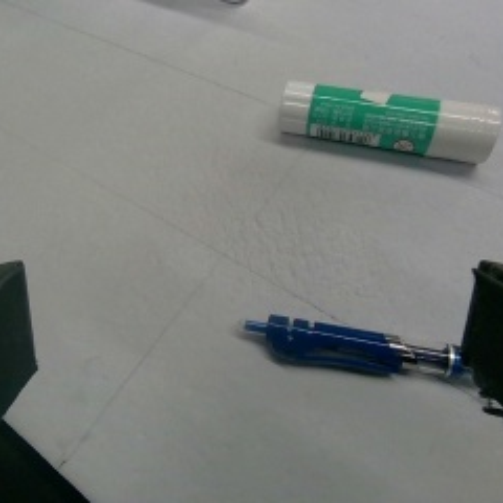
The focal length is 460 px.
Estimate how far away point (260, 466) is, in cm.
16.5
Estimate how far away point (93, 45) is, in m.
0.30
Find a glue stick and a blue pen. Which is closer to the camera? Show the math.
Glue stick: at (422, 126), depth ≈ 20.7 cm
Blue pen: at (304, 342), depth ≈ 17.8 cm
Depths: 17.8 < 20.7
Closer to the camera: blue pen
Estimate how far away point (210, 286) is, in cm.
20.3
